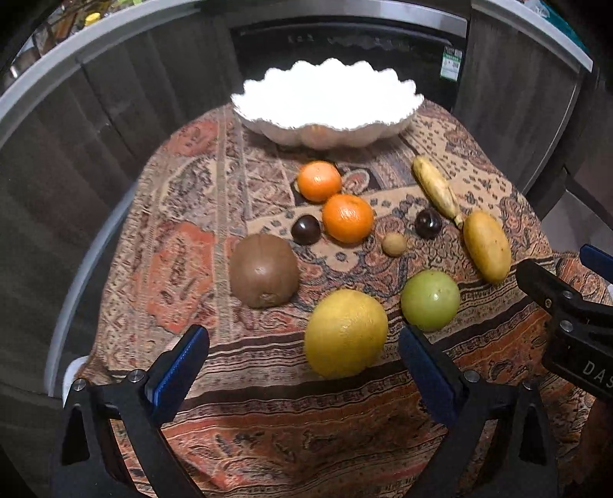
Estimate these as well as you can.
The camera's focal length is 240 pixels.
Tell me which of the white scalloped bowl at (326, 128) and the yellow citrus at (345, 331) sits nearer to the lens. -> yellow citrus
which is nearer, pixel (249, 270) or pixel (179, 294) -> pixel (249, 270)
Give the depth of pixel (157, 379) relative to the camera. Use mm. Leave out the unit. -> 65
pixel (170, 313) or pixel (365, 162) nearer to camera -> pixel (170, 313)
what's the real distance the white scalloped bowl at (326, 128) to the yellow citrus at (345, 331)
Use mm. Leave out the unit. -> 199
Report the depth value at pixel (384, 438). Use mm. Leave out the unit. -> 137
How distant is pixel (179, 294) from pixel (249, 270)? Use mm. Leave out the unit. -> 101
